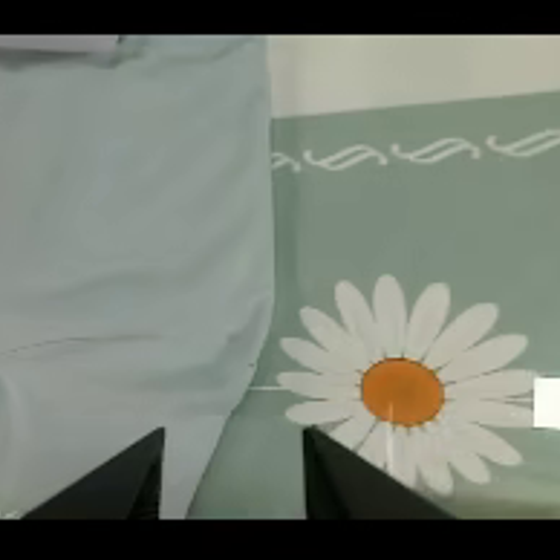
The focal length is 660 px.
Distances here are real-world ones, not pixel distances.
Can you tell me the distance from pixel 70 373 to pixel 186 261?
0.109 meters

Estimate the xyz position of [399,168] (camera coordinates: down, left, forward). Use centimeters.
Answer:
(-4.5, -4.8, 27.5)

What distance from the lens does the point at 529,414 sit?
0.306 m

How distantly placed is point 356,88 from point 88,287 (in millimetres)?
168

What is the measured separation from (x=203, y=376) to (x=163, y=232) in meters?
0.081

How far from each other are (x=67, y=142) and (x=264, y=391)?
0.510 feet

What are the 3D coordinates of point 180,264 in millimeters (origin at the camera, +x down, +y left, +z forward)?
(-8, 48, 319)

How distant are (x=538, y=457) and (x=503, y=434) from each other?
0.019 m

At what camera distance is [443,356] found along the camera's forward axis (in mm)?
303

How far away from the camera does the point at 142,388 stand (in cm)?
35.8

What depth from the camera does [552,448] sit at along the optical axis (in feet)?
1.016

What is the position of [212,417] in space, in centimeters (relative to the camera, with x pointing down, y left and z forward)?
(7.5, 3.7, 35.5)

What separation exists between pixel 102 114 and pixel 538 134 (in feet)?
0.600

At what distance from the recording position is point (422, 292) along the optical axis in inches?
11.55

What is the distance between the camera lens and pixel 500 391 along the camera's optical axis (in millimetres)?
304

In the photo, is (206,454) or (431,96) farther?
(206,454)

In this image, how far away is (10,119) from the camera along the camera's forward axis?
313mm

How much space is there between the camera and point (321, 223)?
0.292 metres

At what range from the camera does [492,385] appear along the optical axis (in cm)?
30.4
